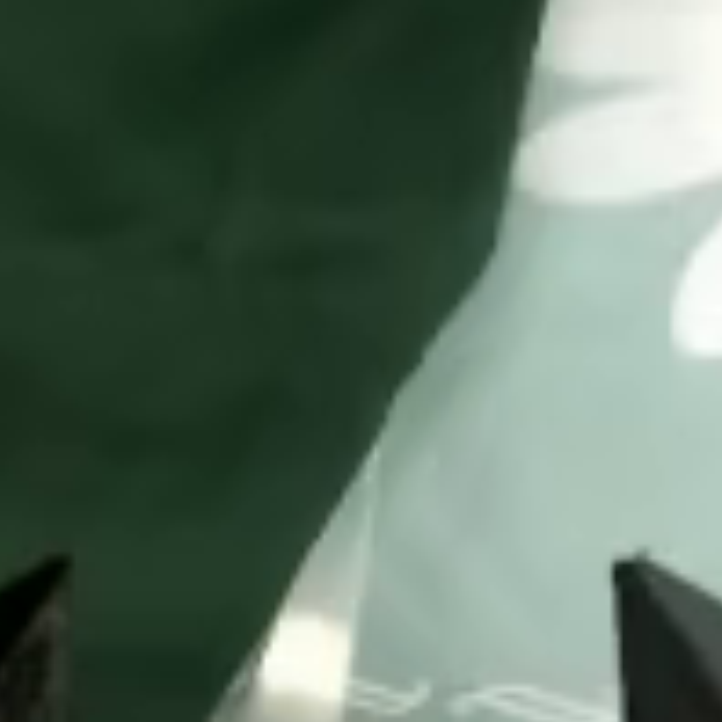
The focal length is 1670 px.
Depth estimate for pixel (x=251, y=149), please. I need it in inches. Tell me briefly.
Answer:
In camera coordinates, pixel (x=251, y=149) has a depth of 9 in.
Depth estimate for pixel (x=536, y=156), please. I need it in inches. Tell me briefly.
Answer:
In camera coordinates, pixel (x=536, y=156) has a depth of 8 in.
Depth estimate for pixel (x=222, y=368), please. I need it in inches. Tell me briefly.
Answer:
In camera coordinates, pixel (x=222, y=368) has a depth of 10 in.
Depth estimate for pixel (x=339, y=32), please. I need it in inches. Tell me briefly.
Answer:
In camera coordinates, pixel (x=339, y=32) has a depth of 8 in.
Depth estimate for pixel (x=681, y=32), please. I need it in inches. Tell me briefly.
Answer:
In camera coordinates, pixel (x=681, y=32) has a depth of 7 in.
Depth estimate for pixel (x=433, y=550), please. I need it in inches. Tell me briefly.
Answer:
In camera coordinates, pixel (x=433, y=550) has a depth of 10 in.
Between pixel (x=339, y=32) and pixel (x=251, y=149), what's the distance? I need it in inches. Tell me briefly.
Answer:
From pixel (x=339, y=32) to pixel (x=251, y=149) it is 1 in.
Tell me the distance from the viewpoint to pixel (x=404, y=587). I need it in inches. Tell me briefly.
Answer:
From the viewpoint of this photo, pixel (x=404, y=587) is 10 in away.
